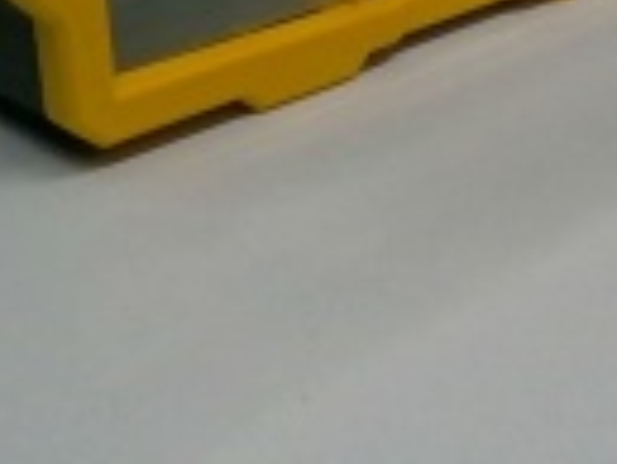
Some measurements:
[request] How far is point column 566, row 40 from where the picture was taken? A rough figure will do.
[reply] 45 centimeters
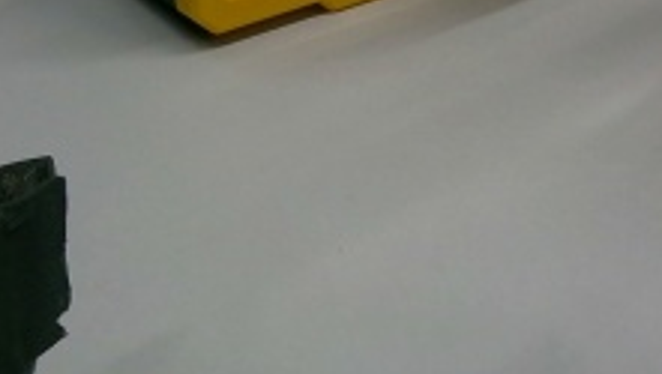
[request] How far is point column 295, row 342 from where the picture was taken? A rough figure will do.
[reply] 18 centimeters
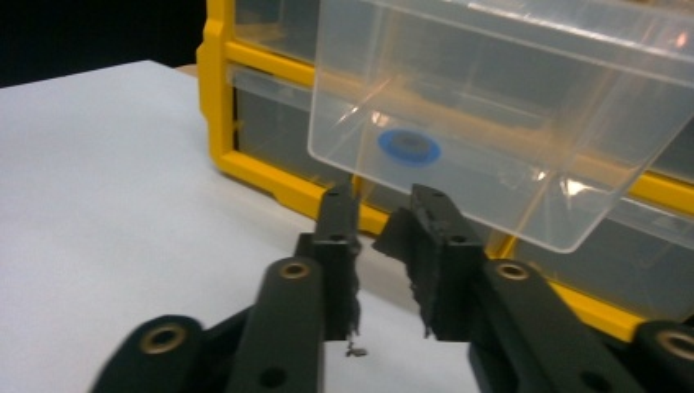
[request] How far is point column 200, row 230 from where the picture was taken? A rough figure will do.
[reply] 27 centimeters
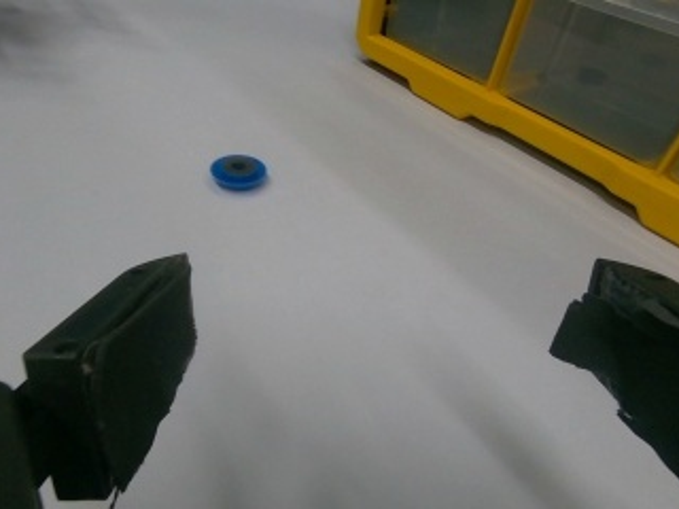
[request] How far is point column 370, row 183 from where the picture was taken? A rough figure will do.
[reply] 26 centimeters
